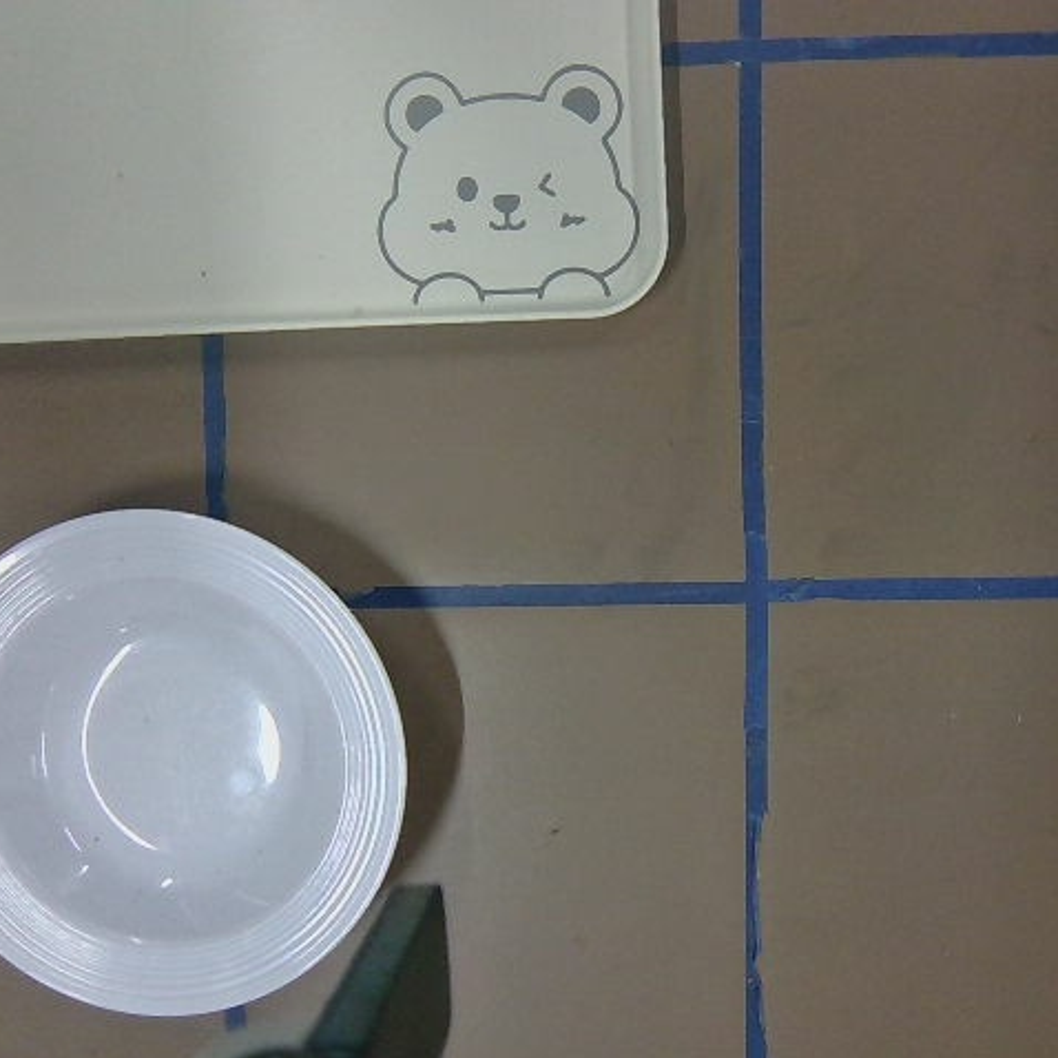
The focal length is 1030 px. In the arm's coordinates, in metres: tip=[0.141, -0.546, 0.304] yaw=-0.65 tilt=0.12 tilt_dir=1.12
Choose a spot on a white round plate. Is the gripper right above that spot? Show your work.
White round plate: pixel (164, 786)
Where the gripper would land: (724, 664)
Gap right in the picture ≈ -0.259 m
Gap up in the picture ≈ -0.050 m
Picture right, in the arm's axes = (cos(yaw), sin(yaw)) = (cos(-0.65), sin(-0.65)) = (0.796, -0.605)
Picture up, in the arm's axes = (-sin(yaw), cos(yaw)) = (0.605, 0.796)
Move = gap right * picture right + gap up * picture up = -0.259 * (0.796, -0.605) + (-0.050) * (0.605, 0.796) = (-0.236, 0.117) m
Target = tip + move = (0.141, -0.546) + (-0.236, 0.117) = (-0.095, -0.429) m
Length of the move = sqrt((-0.236)^2 + 0.117^2) = 0.263 m
Lined up (within 0.02 m)? 0.263 >= 0.02, so no
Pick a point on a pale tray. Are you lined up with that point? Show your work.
Pale tray: pixel (187, 178)
Where the gripper would land: (724, 664)
Gap right in the picture ≈ -0.233 m
Gap up in the picture ≈ 0.224 m
Picture right, in the arm's axes = (cos(yaw), sin(yaw)) = (cos(-0.65), sin(-0.65)) = (0.796, -0.605)
Picture up, in the arm's axes = (-sin(yaw), cos(yaw)) = (0.605, 0.796)
Move = gap right * picture right + gap up * picture up = -0.233 * (0.796, -0.605) + 0.224 * (0.605, 0.796) = (-0.050, 0.319) m
Target = tip + move = (0.141, -0.546) + (-0.050, 0.319) = (0.091, -0.227) m
Length of the move = sqrt((-0.050)^2 + 0.319^2) = 0.323 m
Lined up (within 0.02 m)? 0.323 >= 0.02, so no
